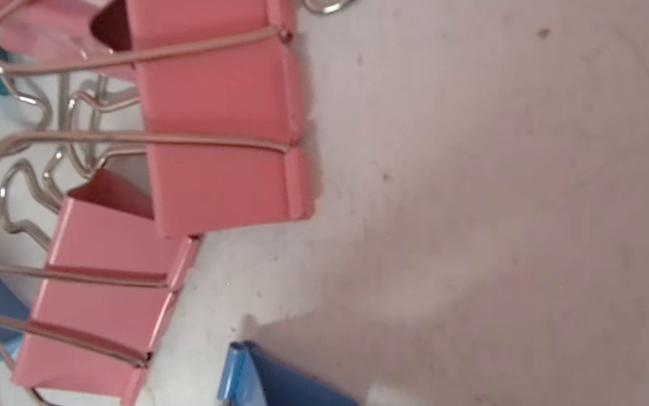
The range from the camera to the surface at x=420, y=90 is 11 cm.
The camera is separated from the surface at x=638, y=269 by 10 cm.
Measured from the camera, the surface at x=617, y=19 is 10 cm away.
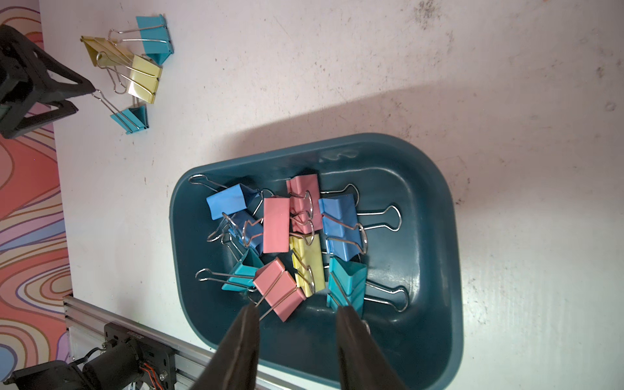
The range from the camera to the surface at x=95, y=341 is 46 cm.
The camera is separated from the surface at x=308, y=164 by 20 cm.
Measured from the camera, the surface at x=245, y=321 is 8 cm away.
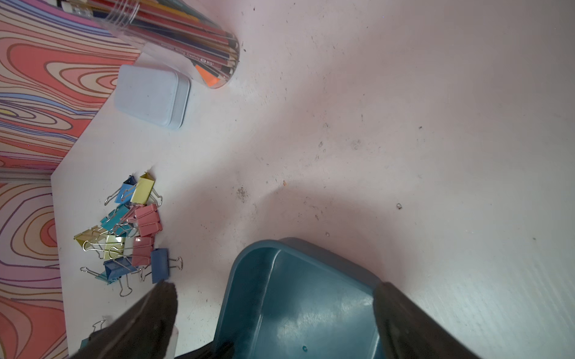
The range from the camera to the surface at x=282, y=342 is 25 cm.
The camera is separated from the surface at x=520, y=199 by 17 cm.
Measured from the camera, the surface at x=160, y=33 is 23 cm away.
